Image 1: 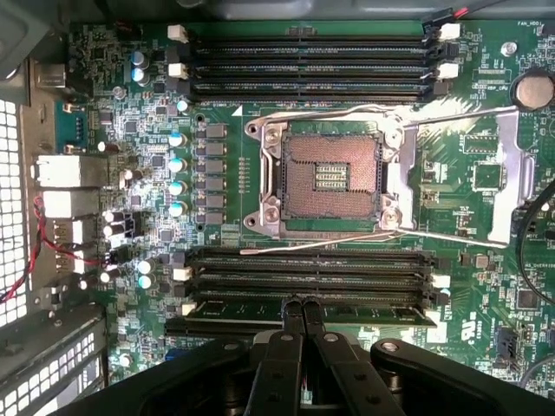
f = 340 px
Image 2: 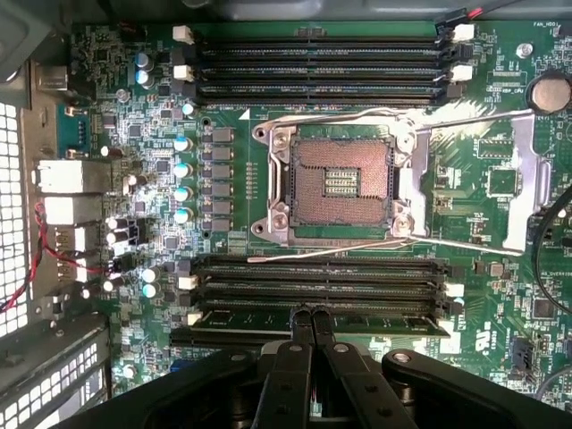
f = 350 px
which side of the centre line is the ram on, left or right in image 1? right
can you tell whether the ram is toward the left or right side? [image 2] right
